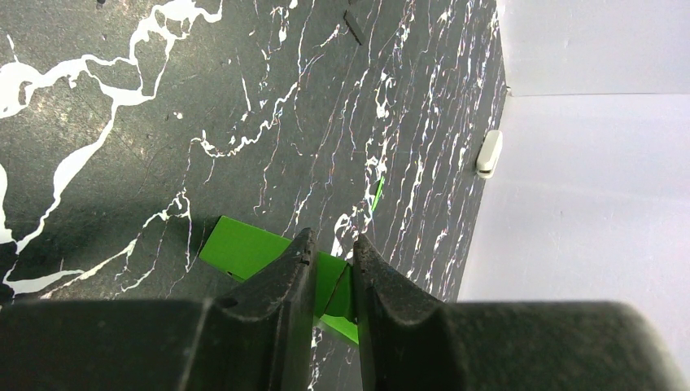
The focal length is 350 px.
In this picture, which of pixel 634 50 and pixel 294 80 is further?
pixel 634 50

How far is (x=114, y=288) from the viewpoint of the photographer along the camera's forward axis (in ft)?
0.472

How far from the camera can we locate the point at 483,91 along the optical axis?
632 mm

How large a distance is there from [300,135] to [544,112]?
0.789 metres

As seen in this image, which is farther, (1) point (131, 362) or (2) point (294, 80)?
(2) point (294, 80)

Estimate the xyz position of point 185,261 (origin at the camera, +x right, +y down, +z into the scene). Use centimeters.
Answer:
(-7.4, 3.0, 17.1)

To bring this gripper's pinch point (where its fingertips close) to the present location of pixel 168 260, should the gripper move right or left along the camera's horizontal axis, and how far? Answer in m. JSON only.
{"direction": "left", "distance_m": 0.077}

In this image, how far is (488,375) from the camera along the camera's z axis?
0.100ft

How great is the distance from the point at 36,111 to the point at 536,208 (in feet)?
2.704

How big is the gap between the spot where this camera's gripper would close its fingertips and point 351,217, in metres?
0.151

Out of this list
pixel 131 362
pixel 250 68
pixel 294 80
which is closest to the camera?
pixel 131 362

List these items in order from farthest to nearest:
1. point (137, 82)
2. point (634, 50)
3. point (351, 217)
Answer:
point (634, 50) → point (351, 217) → point (137, 82)

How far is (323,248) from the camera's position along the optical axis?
0.273m

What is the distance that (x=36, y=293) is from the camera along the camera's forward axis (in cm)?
12.2

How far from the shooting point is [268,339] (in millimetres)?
62

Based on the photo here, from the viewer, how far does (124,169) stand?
140 millimetres

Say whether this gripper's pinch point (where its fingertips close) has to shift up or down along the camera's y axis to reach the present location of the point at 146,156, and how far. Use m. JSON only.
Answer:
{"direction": "up", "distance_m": 0.035}

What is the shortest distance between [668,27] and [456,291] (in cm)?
57.6

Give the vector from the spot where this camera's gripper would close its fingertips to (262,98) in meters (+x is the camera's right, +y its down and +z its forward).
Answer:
(-0.040, -0.073, 0.046)

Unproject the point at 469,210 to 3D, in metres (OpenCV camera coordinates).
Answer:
(0.258, 0.023, 0.691)

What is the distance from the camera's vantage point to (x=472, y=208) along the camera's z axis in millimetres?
707

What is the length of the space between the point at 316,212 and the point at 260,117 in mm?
86

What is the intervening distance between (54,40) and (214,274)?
0.395 feet

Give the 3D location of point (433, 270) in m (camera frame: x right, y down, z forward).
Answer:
(0.145, 0.109, 0.539)

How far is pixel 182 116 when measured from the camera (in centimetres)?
15.8

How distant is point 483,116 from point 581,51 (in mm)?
238
